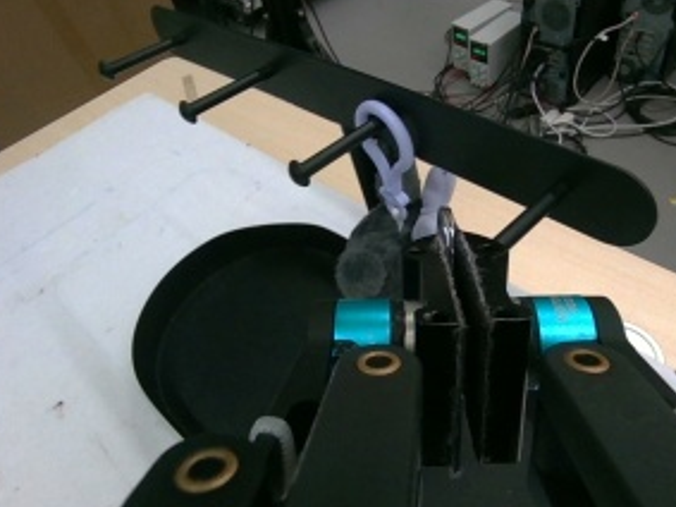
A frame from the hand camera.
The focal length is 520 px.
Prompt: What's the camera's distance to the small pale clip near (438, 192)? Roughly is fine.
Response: About 0.20 meters from the camera.

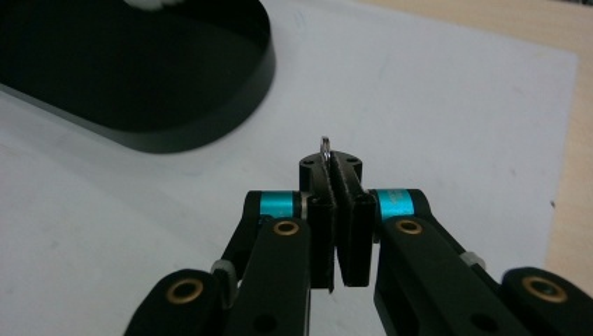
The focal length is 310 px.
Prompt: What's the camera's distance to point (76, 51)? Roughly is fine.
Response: About 0.27 meters from the camera.

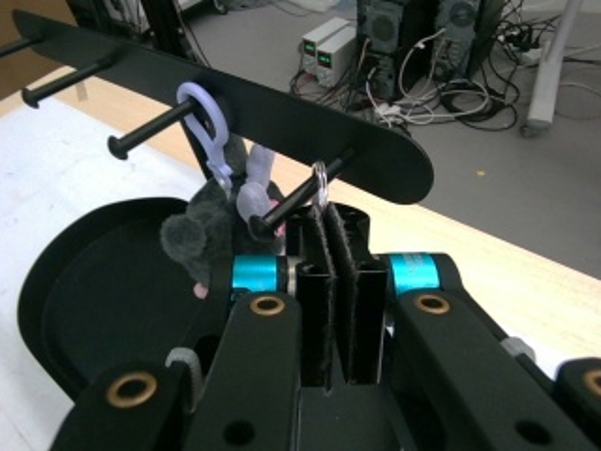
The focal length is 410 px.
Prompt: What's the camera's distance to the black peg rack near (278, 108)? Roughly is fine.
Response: About 0.13 meters from the camera.

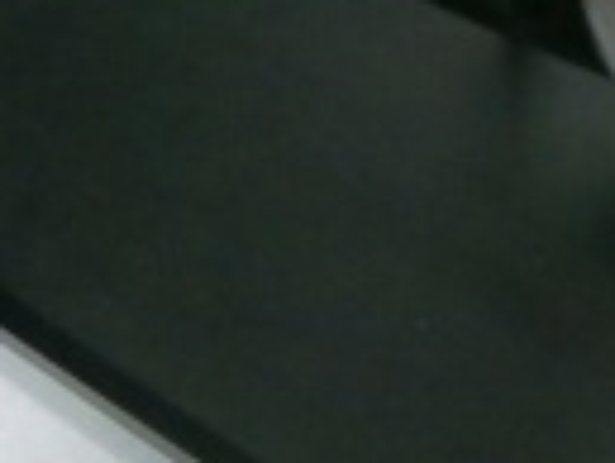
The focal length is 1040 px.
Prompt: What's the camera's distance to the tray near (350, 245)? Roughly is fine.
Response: About 0.24 meters from the camera.

